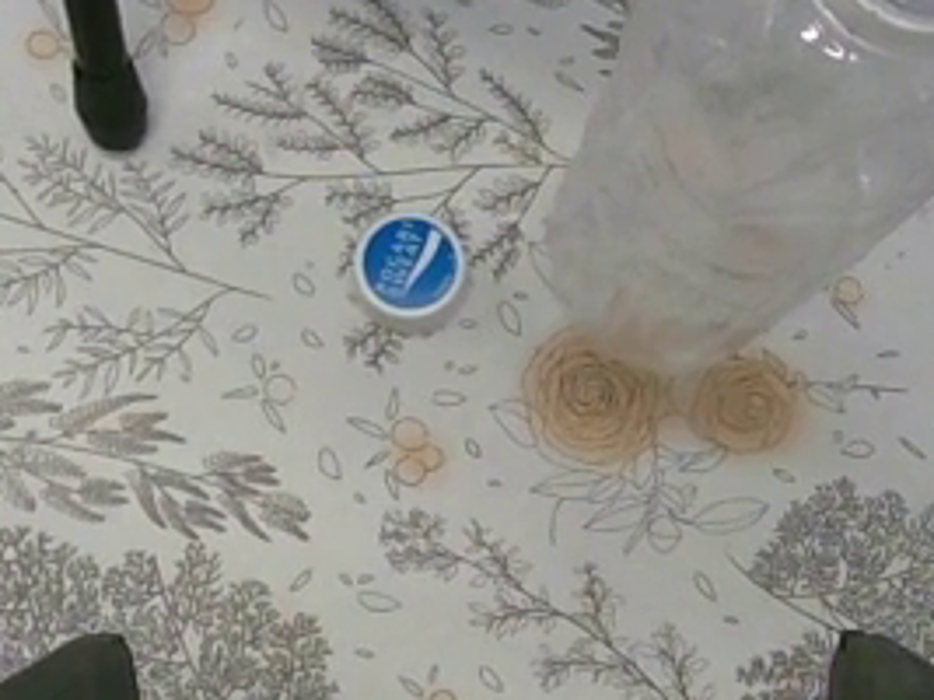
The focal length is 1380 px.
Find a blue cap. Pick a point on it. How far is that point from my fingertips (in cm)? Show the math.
Where the fingertips would meet: pixel (481, 665), depth ≈ 14.9 cm
Blue cap: pixel (411, 264), depth ≈ 35.9 cm
Ahead = object depth - fingertip depth = 35.9 - 14.9 = 21.0 cm
Right of the fingertips ≈ -2.0 cm
Down from the fingertips ≈ -7.7 cm
Distance = √(ahead² + right² + down²) = √(21.0² + (-2.0)² + (-7.7)²) = 22.5 cm
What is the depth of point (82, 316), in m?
0.367
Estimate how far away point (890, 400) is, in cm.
37.8
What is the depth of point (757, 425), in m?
0.375
